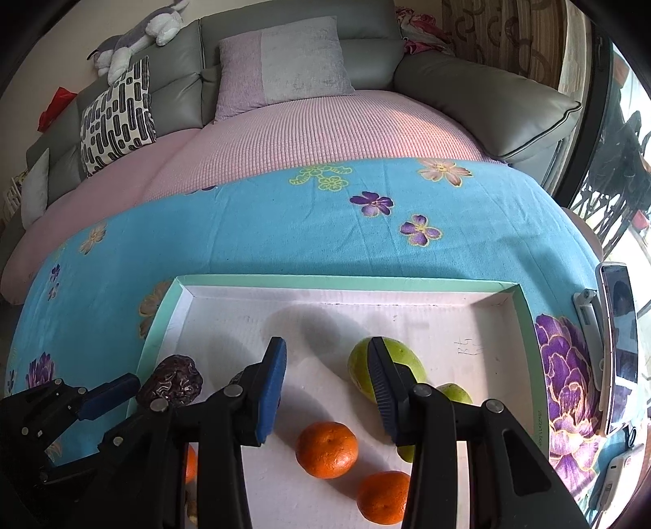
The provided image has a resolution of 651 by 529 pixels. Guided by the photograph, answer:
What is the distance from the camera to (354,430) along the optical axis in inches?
5.51

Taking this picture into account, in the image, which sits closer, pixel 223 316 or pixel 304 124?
pixel 223 316

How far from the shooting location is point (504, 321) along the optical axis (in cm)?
16.7

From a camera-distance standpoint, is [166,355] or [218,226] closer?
[166,355]

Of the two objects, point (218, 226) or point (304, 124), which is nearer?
point (218, 226)

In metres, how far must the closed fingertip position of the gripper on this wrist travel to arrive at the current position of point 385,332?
0.066

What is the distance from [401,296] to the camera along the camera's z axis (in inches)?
7.15

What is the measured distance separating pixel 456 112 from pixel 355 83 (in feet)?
1.370

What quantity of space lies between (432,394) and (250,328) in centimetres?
15.2

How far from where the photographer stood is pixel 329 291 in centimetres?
18.7

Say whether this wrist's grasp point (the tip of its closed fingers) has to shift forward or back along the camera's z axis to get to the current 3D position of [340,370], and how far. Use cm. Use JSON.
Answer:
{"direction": "forward", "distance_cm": 3.6}

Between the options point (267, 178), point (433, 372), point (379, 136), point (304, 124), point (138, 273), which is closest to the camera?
point (433, 372)

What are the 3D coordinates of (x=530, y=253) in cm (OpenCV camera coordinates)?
(22.3, -2.8, 20.1)

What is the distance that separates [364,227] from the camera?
0.246 m

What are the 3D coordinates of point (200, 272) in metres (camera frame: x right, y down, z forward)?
(-0.130, -0.008, 0.238)

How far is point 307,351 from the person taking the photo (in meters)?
0.176

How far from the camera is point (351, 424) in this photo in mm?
142

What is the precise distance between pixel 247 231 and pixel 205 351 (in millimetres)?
138

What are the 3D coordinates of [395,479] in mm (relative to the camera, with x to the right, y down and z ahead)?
(38, 109, 99)

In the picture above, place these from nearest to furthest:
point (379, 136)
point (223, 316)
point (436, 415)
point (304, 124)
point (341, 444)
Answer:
point (436, 415) → point (341, 444) → point (223, 316) → point (379, 136) → point (304, 124)

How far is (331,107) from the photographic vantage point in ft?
1.548

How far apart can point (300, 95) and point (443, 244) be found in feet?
1.951

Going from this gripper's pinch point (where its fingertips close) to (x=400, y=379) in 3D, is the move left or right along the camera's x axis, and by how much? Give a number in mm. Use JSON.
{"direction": "right", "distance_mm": 26}

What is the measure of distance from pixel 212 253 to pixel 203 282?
0.218 feet

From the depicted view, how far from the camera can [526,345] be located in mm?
137

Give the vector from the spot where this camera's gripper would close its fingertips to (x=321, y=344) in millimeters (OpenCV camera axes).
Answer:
(-4, 11, 49)

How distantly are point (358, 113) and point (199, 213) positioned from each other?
1.224ft
